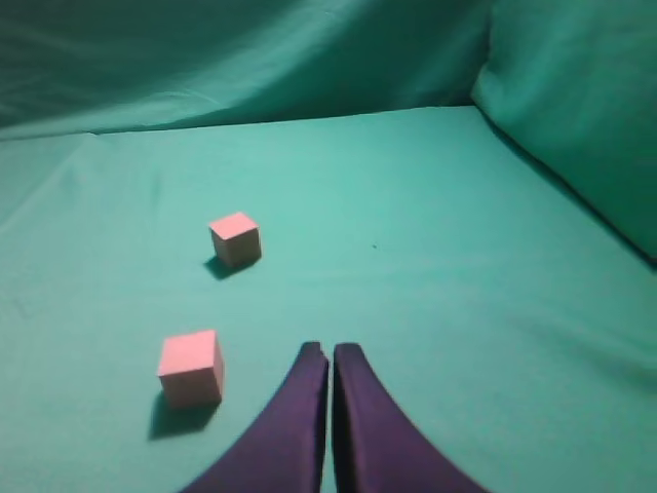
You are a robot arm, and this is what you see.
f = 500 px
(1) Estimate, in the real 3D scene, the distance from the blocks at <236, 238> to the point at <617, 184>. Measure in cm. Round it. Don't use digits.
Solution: thirty centimetres
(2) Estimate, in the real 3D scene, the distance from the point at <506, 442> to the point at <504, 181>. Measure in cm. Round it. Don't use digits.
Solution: twenty-nine centimetres
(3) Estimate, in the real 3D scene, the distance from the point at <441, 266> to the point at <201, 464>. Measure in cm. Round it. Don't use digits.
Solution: twenty-two centimetres
